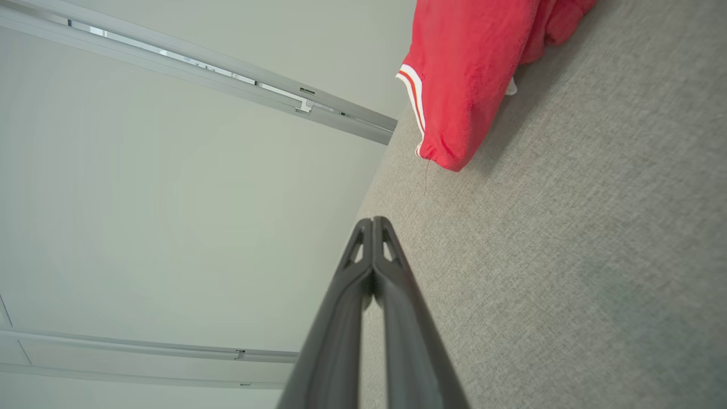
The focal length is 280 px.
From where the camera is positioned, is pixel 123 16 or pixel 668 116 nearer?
pixel 668 116

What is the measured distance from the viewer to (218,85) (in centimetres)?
53.5

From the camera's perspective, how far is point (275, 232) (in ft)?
2.38

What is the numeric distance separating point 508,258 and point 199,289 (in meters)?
0.82

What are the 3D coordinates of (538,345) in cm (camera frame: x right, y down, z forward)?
(9.1, 7.3, 14.0)

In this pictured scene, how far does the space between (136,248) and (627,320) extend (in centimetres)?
85.7

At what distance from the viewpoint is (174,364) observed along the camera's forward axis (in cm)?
86.8

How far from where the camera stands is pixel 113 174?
571 millimetres

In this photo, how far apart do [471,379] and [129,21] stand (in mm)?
692

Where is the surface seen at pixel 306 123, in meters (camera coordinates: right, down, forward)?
(-0.122, -0.175, 0.617)

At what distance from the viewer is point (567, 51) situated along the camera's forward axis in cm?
16.6

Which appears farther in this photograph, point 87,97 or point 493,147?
point 87,97

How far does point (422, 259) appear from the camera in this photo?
0.25 meters

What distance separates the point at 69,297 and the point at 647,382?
106.2cm

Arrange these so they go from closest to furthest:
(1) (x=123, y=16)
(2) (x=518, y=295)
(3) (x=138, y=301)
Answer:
(2) (x=518, y=295)
(1) (x=123, y=16)
(3) (x=138, y=301)

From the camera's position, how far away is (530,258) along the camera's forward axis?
0.510 feet

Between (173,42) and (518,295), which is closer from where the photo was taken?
(518,295)

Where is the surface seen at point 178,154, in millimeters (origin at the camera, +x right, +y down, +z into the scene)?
(-387, -102, 581)

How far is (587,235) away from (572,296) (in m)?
0.03

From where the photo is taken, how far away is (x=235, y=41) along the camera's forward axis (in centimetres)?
51.6

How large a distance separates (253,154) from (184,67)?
7.97 inches

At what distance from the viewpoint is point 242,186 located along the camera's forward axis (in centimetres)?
64.6

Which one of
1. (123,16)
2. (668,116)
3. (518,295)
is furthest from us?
(123,16)
